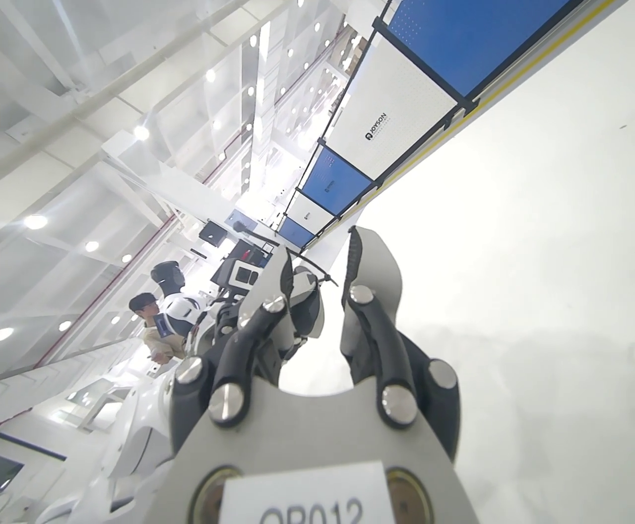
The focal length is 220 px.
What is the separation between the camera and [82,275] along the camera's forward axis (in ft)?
12.62

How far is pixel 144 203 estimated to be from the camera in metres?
4.01

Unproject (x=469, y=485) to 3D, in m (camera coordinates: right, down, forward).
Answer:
(0.082, 0.143, 0.131)

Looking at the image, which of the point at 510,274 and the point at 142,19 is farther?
the point at 142,19

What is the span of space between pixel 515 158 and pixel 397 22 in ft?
6.49

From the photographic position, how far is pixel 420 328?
0.24 m

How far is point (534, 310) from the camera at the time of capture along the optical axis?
156mm

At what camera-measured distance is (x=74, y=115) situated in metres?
2.80

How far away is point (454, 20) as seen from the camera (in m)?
1.43

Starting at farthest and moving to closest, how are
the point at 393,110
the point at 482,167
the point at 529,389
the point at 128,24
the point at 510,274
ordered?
the point at 128,24 → the point at 393,110 → the point at 482,167 → the point at 510,274 → the point at 529,389

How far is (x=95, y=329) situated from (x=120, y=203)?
2650 millimetres

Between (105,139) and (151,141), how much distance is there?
25.78 inches

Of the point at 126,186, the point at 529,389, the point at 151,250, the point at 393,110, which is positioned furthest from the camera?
the point at 151,250

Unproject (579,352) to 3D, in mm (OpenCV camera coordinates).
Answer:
(140, 60, 125)

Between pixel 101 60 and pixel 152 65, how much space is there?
593 millimetres

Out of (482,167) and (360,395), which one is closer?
(360,395)

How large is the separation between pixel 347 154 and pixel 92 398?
241.44 inches

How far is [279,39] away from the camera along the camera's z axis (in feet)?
13.94

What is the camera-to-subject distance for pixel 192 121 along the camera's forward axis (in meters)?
4.02

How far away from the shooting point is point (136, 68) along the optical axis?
3.12 meters

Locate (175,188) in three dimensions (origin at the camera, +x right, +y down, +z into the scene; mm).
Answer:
(-2482, -918, 3516)

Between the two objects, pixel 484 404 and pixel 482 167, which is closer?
pixel 484 404
